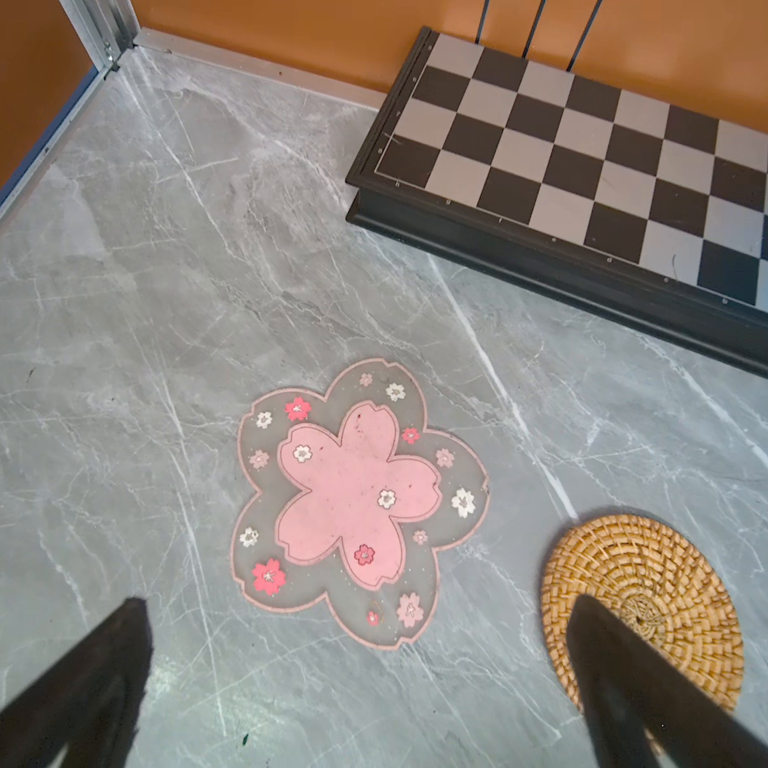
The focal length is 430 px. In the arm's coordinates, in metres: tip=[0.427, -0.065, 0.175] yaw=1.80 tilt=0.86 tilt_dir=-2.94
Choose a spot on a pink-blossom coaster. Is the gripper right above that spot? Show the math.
Pink-blossom coaster: pixel (372, 491)
Where the gripper would land: (344, 592)
Offset right in the image: about 0.017 m
Offset up in the image: about 0.050 m
Image right, in the arm's axes = (cos(yaw), sin(yaw)) = (cos(1.80), sin(1.80)) = (-0.227, 0.974)
Image up, in the arm's axes = (-sin(yaw), cos(yaw)) = (-0.974, -0.227)
Move = offset right * image right + offset up * image up = 0.017 * (-0.227, 0.974) + 0.050 * (-0.974, -0.227) = (-0.053, 0.005) m
New position = tip + move = (0.427, -0.065) + (-0.053, 0.005) = (0.374, -0.060) m
Distance to move = sqrt((-0.053)^2 + 0.005^2) = 0.053 m
Lined up (within 0.02 m)? 0.053 >= 0.02, so no
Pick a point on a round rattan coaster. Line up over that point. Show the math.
Round rattan coaster: pixel (624, 558)
Where the gripper would land: (344, 592)
Offset right in the image: about 0.159 m
Offset up in the image: about 0.015 m
Image right, in the arm's axes = (cos(yaw), sin(yaw)) = (cos(1.80), sin(1.80)) = (-0.227, 0.974)
Image up, in the arm's axes = (-sin(yaw), cos(yaw)) = (-0.974, -0.227)
Move = offset right * image right + offset up * image up = 0.159 * (-0.227, 0.974) + 0.015 * (-0.974, -0.227) = (-0.051, 0.151) m
New position = tip + move = (0.427, -0.065) + (-0.051, 0.151) = (0.376, 0.086) m
Distance to move = sqrt((-0.051)^2 + 0.151^2) = 0.159 m
Lined up before moving (within 0.02 m)? 0.159 >= 0.02, so no
